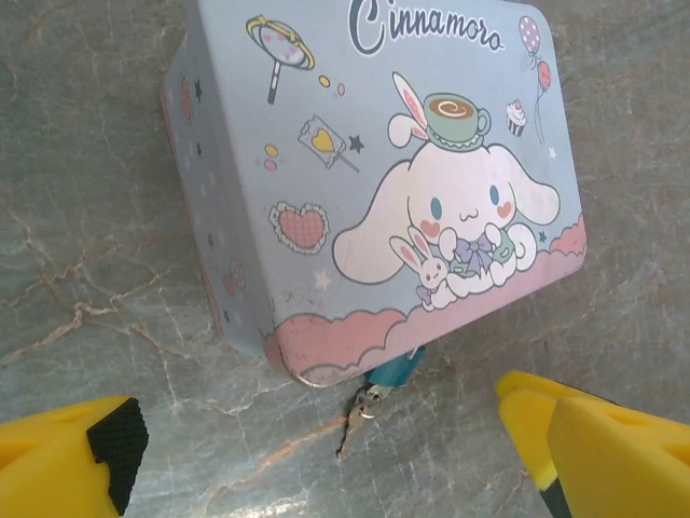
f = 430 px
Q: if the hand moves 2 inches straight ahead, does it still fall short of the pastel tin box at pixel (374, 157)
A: yes
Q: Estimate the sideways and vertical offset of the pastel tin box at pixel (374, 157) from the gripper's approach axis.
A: right 0.4 inches and up 1.6 inches
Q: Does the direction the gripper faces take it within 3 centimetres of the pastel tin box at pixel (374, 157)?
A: no
